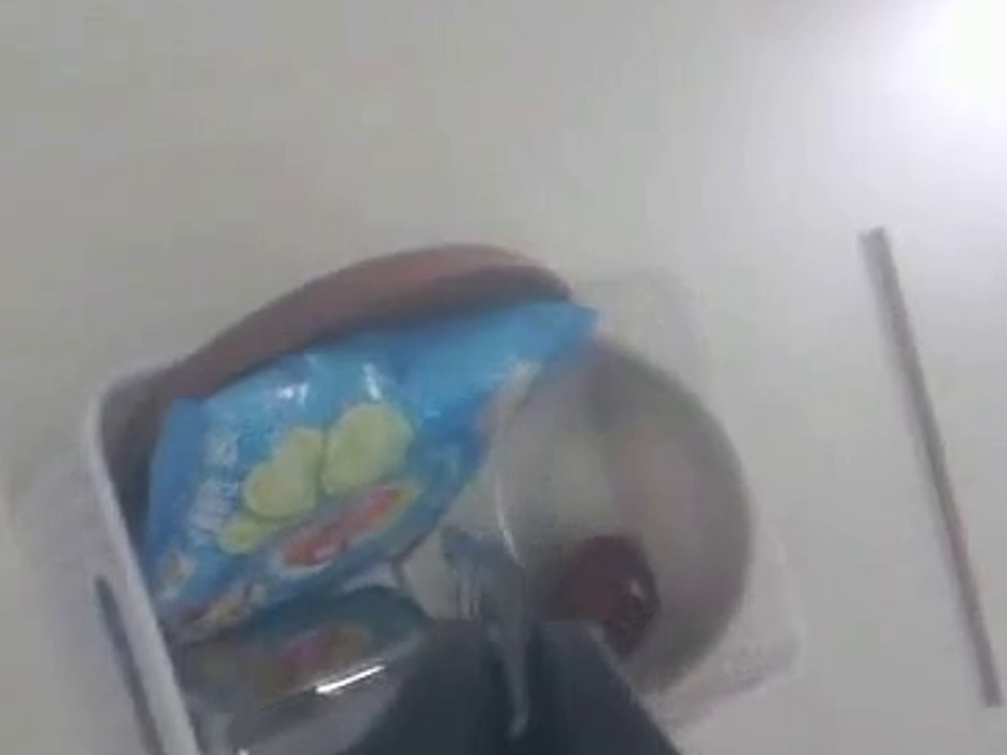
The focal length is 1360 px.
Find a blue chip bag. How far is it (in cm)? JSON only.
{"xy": [294, 482], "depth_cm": 32.8}
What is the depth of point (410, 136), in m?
0.530
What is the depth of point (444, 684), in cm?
9.9
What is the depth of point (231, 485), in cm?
31.8
